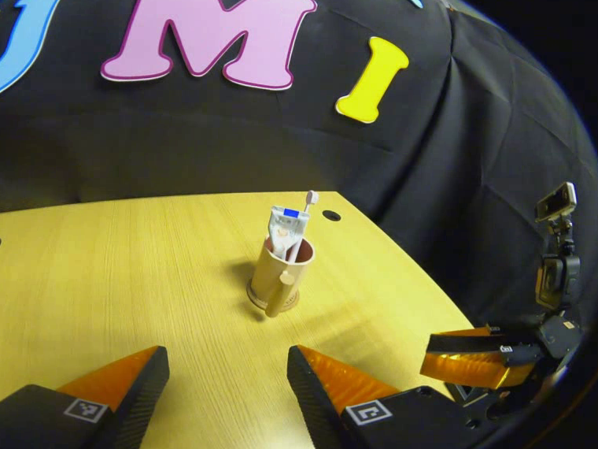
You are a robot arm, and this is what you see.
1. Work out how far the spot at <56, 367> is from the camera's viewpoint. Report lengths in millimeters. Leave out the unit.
143
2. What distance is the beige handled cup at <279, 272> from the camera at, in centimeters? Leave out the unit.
33.1
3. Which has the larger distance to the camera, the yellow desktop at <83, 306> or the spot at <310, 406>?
yellow desktop at <83, 306>
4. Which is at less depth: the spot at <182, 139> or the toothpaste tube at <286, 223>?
toothpaste tube at <286, 223>
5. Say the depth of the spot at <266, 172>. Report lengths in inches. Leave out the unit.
24.1
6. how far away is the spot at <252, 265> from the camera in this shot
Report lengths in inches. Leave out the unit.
17.4
